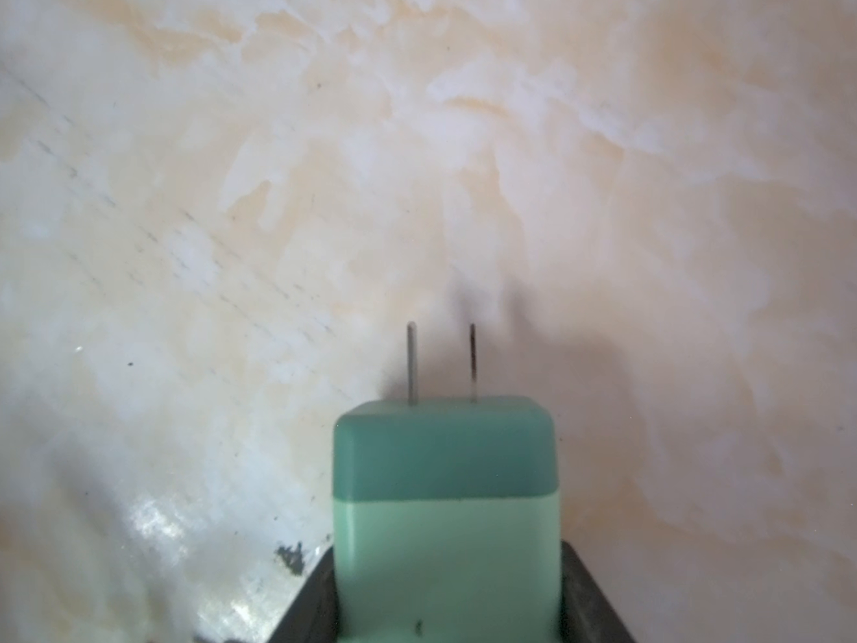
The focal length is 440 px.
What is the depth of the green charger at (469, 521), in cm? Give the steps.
Physical size: about 4.0 cm
Edge pixels: (334, 524), (559, 520)
Size in pixels = sqrt((559 - 334)^2 + (524 - 520)^2) = 225 px
Depth = focal length * physical size / size in pixels = 440 * 4.0 / 225 = 7.8 cm
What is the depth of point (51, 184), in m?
0.120
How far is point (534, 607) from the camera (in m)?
0.075
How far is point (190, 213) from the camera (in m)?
0.115
